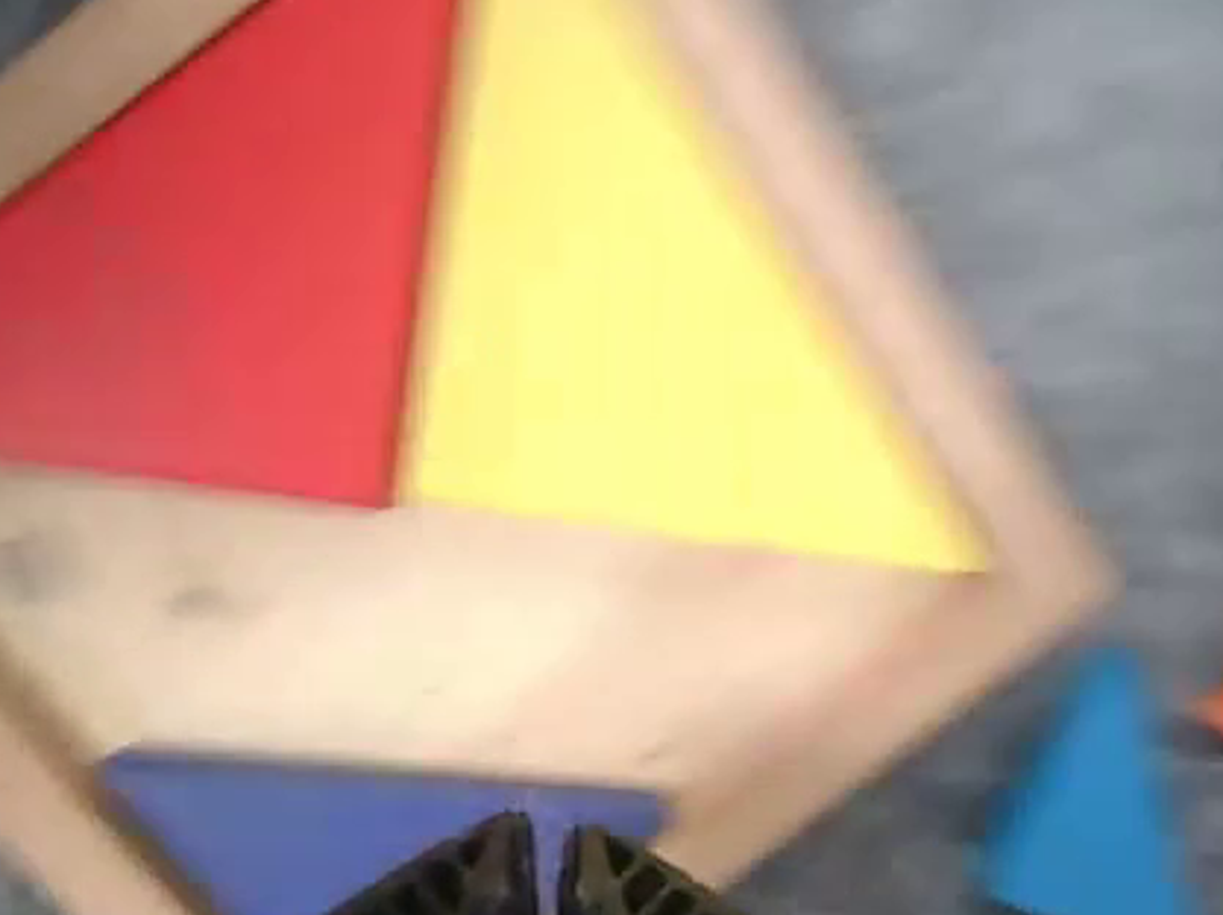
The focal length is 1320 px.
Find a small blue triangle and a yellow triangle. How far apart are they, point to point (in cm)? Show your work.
Small blue triangle: at (1104, 816), depth ≈ 16.9 cm
Yellow triangle: at (640, 329), depth ≈ 15.0 cm
Difference in the image plane ≈ 8.2 cm
Depth difference = 16.9 - 15.0 = 1.9 cm
Straight-line distance = √(difference in the image plane² + depth difference²) = √(8.2² + 1.9²) = 8.4 cm
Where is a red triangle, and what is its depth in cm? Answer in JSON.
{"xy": [171, 283], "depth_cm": 14.4}
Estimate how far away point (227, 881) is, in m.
0.158
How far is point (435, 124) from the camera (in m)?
0.143
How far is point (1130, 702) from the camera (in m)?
0.166
